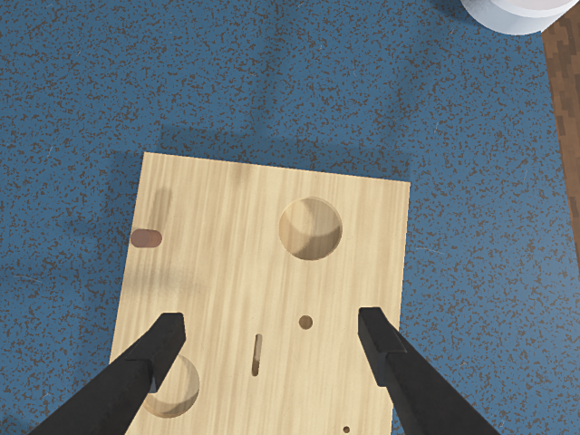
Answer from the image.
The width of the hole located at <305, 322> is 0.009 meters.
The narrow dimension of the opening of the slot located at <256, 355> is 0.005 meters.
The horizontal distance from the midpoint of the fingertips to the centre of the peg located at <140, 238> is 0.091 meters.
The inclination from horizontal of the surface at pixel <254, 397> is 0 degrees.
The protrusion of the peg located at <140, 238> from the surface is 0.017 meters.
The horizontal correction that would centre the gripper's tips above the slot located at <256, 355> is 0.035 meters.
